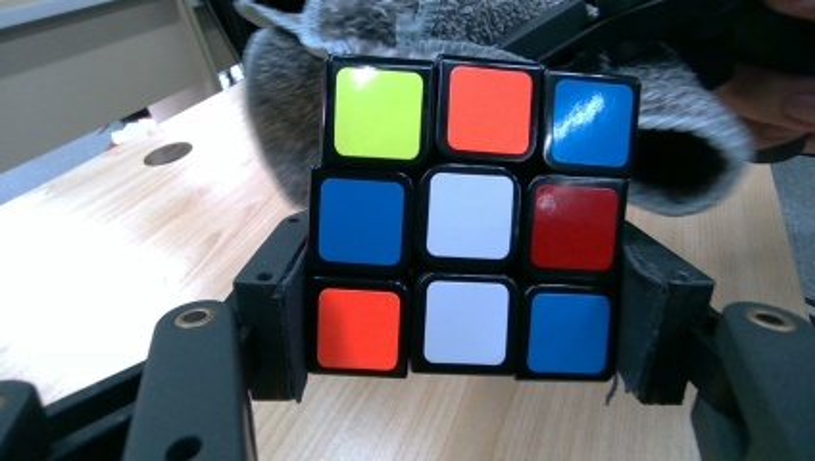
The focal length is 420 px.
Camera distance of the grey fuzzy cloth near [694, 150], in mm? ~131 millimetres
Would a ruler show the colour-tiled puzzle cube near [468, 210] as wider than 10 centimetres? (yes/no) No
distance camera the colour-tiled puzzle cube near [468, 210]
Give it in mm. ~79 millimetres
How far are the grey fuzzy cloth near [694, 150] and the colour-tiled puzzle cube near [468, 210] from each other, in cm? ~9.7 centimetres
